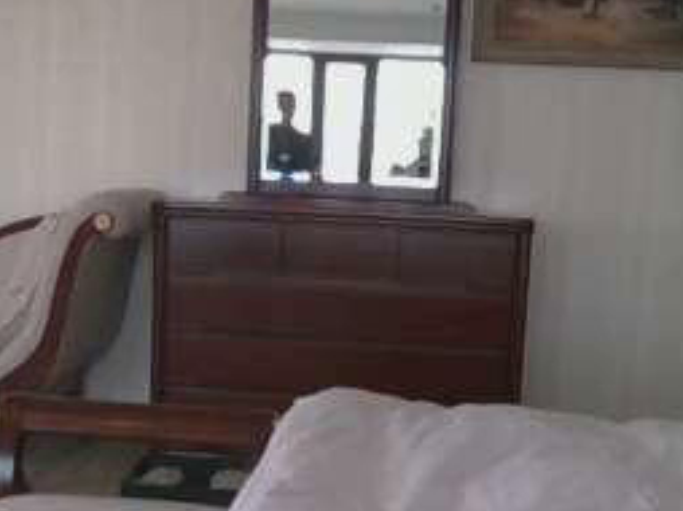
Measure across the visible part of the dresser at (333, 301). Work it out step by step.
Physical size ≈ 111.9 cm
Opposite edges: (157, 301), (525, 301)
Apparent size = 525 - 157 = 368 px
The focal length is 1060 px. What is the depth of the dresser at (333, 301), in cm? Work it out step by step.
Depth = focal length * physical size / apparent size = 1060 * 111.9 / 368 = 322.3 cm
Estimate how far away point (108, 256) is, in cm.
320.7
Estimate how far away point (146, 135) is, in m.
3.66
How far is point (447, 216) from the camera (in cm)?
318.4
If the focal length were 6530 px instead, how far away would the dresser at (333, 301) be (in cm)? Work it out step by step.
Depth = focal length * physical size / apparent size = 6530 * 111.9 / 368 = 1985.6 cm
